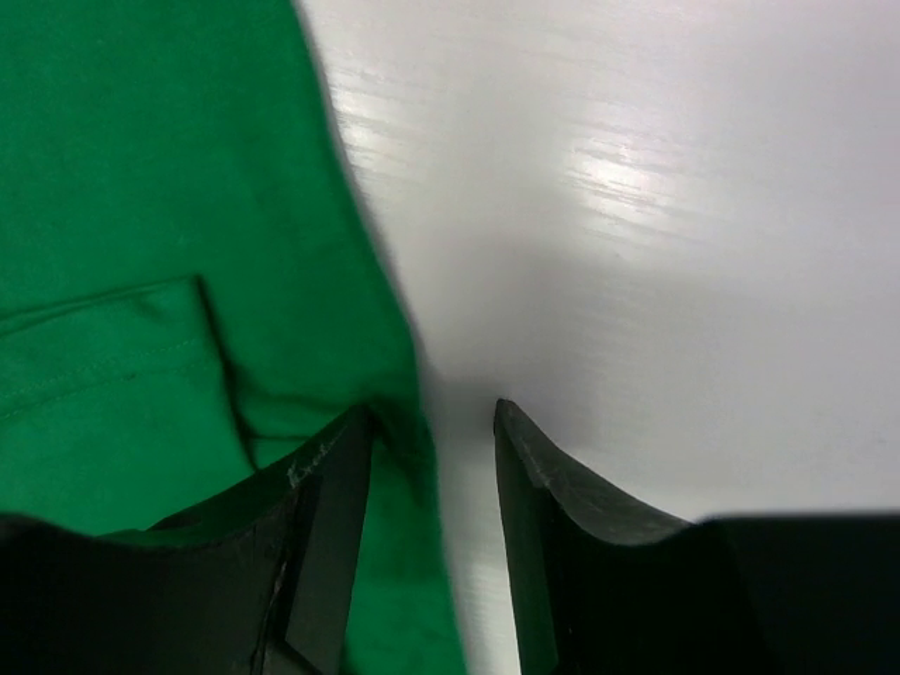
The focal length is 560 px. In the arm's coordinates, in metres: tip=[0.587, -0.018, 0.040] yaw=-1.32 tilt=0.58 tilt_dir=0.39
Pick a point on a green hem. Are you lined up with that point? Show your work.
Green hem: at (408, 464)
Going straight down, the gripper lands at: (435, 406)
Gap right in the image ~ -0.008 m
Gap up in the image ~ -0.016 m
Image right, in the arm's axes = (cos(yaw), sin(yaw)) = (cos(-1.32), sin(-1.32)) = (0.248, -0.969)
Image up, in the arm's axes = (-sin(yaw), cos(yaw)) = (0.969, 0.248)
Move = gap right * image right + gap up * image up = -0.008 * (0.248, -0.969) + (-0.016) * (0.969, 0.248) = (-0.017, 0.004) m
Goal = tip + move = (0.587, -0.018) + (-0.017, 0.004) = (0.570, -0.014) m
Length of the move = sqrt((-0.017)**2 + 0.004**2) = 0.017 m
Lined up (within 0.02 m)? 0.017 < 0.02, so yes
